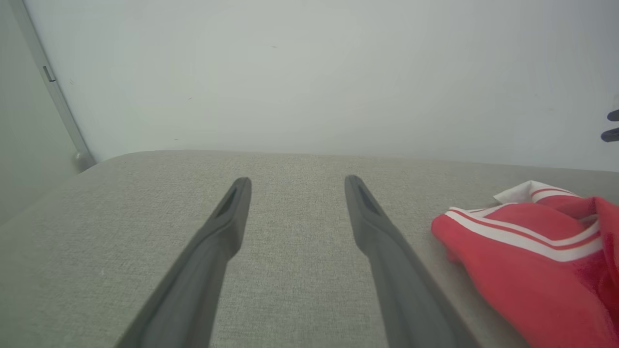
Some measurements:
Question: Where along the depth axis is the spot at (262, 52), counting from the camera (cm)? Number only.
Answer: 50.9

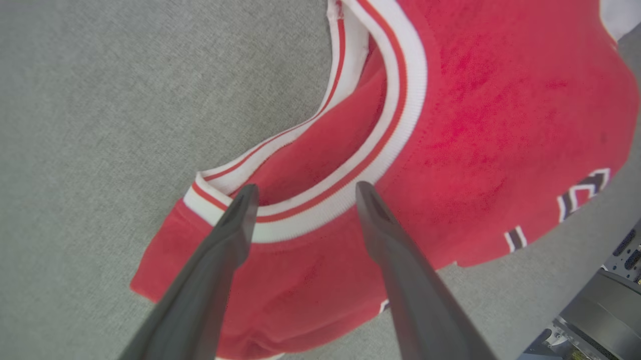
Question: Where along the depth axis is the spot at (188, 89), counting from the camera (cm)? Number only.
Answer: 14.9

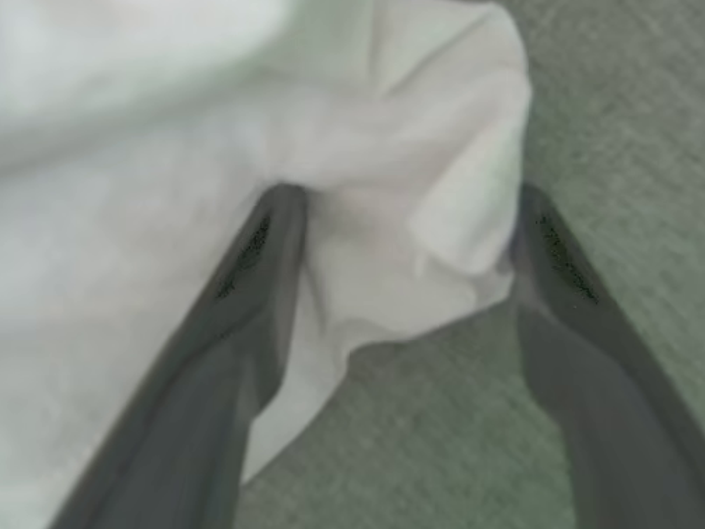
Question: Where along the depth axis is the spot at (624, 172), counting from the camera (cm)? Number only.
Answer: 9.3

